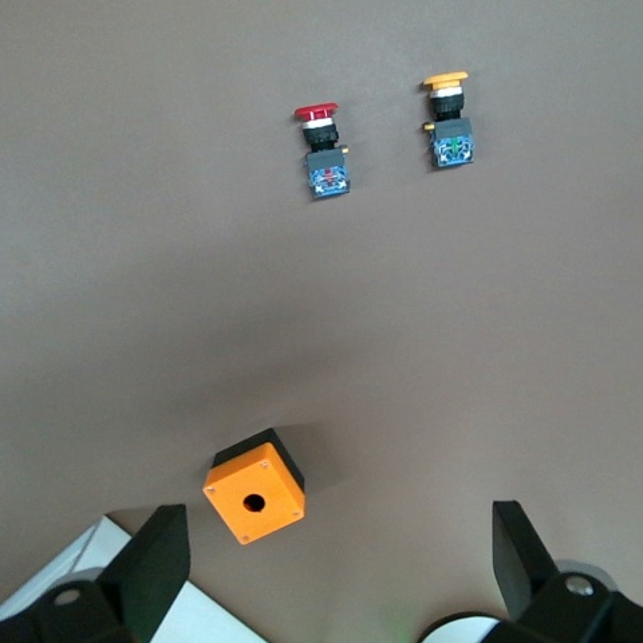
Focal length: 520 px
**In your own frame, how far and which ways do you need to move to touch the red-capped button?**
left by 28 mm, then up by 207 mm, then forward by 301 mm

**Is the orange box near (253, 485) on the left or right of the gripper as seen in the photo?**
left

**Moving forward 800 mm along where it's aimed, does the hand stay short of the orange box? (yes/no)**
no

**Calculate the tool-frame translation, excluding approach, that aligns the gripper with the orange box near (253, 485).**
left by 103 mm, then down by 136 mm

